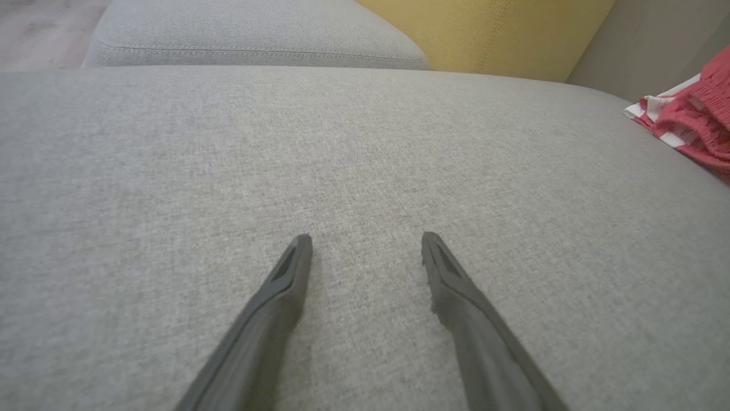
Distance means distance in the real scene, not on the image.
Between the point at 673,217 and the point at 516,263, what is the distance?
145 mm

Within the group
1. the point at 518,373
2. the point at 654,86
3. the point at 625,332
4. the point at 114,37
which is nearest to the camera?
the point at 518,373

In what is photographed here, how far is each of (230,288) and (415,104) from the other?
7.27 inches

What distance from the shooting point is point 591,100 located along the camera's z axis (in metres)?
0.342

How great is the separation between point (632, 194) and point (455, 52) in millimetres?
475

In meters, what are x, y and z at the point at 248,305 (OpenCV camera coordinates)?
(-0.031, 0.023, 0.074)

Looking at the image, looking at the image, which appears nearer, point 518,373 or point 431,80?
point 518,373

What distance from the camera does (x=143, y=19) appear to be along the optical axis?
35.6 cm

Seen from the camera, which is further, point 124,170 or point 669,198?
point 669,198

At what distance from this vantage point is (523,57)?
1.669ft

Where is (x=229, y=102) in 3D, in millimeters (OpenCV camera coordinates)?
(-84, -72, 171)

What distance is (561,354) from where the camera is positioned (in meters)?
0.095

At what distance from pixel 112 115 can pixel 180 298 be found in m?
0.127

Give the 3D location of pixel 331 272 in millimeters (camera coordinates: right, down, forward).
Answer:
(-12, 19, 100)

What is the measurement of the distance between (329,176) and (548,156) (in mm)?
156

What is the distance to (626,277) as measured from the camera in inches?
4.91

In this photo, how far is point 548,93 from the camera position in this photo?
317 millimetres

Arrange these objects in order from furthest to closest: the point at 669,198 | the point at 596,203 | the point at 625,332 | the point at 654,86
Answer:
1. the point at 654,86
2. the point at 669,198
3. the point at 596,203
4. the point at 625,332

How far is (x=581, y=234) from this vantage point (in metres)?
0.139

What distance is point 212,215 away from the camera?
108 mm

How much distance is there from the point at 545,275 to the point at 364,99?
16.2 cm

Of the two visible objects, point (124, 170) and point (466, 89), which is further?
point (466, 89)

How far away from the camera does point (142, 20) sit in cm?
35.4
